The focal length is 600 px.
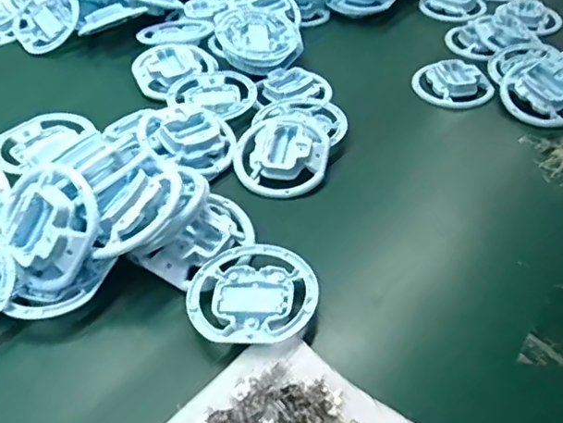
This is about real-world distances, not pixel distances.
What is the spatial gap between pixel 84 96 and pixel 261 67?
236 mm

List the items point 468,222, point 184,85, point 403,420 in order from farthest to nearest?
1. point 184,85
2. point 468,222
3. point 403,420

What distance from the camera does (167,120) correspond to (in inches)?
25.57

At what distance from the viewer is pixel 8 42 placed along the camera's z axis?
2.951ft

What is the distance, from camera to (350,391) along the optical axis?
0.446 meters

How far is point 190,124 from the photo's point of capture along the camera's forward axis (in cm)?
66.6

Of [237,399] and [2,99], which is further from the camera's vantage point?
[2,99]

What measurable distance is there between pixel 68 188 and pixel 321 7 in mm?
560

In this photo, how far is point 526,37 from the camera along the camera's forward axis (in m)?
0.811

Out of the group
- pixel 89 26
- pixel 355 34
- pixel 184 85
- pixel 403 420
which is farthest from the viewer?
pixel 355 34

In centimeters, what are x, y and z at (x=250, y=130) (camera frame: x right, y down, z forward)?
(-3.4, -9.1, 67.3)

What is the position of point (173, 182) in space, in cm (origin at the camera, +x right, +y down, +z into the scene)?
(-9.5, -2.6, 53.6)

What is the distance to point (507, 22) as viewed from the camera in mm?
828

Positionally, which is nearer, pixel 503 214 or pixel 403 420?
pixel 403 420

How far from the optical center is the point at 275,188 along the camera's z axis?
64.3 cm

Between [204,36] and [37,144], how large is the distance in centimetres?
29.7

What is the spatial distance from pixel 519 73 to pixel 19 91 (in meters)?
0.661

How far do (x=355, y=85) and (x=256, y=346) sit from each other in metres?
0.617

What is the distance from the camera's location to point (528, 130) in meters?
0.700

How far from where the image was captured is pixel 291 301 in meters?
0.507

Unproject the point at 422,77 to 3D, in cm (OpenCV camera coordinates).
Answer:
(19.0, -18.0, 78.2)

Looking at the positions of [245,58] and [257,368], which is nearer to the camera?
[257,368]

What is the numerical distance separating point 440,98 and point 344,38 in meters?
0.284
